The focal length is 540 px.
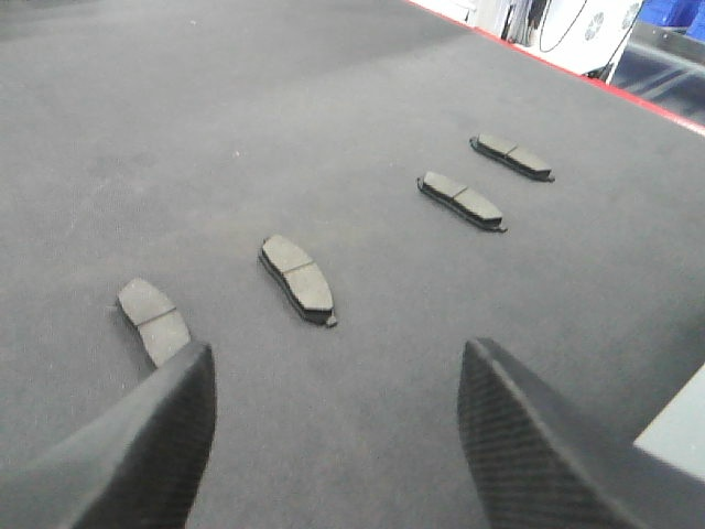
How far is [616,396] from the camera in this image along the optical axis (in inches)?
16.95

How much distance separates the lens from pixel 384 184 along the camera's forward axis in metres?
0.613

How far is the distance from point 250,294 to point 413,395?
159 mm

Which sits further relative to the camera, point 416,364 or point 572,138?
point 572,138

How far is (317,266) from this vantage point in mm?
500

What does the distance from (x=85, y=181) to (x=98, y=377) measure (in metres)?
0.248

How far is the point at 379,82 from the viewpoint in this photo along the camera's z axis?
821mm

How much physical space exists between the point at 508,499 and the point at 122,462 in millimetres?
64

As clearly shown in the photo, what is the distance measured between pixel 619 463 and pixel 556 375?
394 mm

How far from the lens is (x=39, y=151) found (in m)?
0.591

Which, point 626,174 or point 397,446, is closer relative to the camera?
point 397,446

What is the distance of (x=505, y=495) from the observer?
96mm

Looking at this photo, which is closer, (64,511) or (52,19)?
(64,511)

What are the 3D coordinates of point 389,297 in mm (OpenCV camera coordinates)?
(46, 50, 481)

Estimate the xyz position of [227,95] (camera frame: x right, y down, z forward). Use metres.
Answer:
(-0.149, -0.197, 0.738)

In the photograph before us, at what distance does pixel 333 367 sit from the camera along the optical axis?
16.43 inches

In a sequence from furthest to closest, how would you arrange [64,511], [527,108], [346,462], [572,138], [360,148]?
[527,108], [572,138], [360,148], [346,462], [64,511]

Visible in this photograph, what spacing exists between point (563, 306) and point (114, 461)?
0.482 metres

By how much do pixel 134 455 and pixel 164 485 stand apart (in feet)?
0.044

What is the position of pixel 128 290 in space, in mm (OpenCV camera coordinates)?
(-167, 40, 436)

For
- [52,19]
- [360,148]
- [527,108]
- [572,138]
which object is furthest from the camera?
[52,19]

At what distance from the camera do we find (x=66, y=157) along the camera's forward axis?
589 millimetres

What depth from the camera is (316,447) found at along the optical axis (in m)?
0.369
